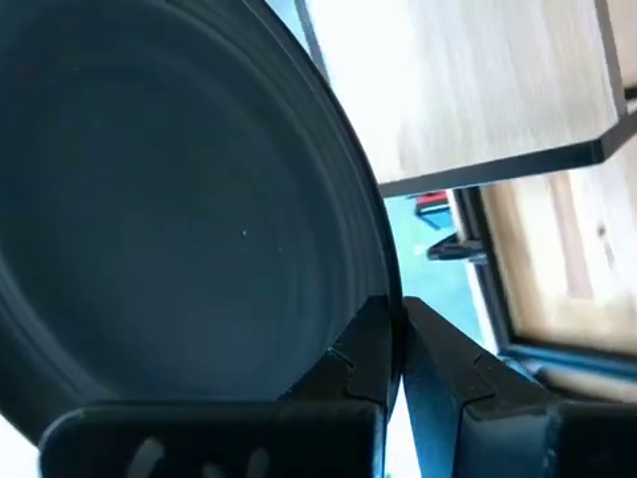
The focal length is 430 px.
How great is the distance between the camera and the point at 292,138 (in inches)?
4.48

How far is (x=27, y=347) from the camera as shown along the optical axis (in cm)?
17.8

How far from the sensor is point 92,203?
15.9 cm

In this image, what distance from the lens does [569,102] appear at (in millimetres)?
199

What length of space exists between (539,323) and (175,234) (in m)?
0.41

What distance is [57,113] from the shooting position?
14.8cm

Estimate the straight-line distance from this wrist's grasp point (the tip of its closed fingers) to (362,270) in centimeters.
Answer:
1.6

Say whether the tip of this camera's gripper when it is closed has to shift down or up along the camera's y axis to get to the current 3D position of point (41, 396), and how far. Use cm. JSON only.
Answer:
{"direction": "down", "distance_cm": 4.1}

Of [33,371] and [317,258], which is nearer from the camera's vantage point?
[317,258]

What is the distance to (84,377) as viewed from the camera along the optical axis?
0.583 ft

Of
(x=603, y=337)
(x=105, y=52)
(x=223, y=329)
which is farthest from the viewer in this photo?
(x=603, y=337)

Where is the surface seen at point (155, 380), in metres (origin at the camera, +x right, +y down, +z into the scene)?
(-0.062, 0.054, 0.170)

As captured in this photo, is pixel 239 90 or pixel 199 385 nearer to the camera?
pixel 239 90

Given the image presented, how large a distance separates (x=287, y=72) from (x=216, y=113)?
1.22 inches

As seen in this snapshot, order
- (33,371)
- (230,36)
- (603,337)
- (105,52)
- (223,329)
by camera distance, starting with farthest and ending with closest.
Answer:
1. (603,337)
2. (33,371)
3. (223,329)
4. (105,52)
5. (230,36)

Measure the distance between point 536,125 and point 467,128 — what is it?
1.73 inches

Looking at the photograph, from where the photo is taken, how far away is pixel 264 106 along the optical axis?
0.12 m

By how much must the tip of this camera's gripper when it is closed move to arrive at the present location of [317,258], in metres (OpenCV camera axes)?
(-0.021, -0.014, 0.017)

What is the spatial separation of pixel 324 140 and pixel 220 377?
9.9 centimetres

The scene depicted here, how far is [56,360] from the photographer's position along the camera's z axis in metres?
0.18

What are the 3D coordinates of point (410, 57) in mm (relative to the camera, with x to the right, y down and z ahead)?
(59, -115, 269)

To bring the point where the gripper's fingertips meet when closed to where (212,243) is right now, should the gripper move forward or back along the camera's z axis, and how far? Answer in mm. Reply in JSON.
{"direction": "forward", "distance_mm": 36}

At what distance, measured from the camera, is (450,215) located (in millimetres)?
490

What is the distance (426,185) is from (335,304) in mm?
144

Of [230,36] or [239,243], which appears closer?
[230,36]

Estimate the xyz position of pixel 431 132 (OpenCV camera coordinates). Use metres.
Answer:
(0.075, -0.070, 0.276)

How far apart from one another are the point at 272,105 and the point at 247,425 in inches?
3.62
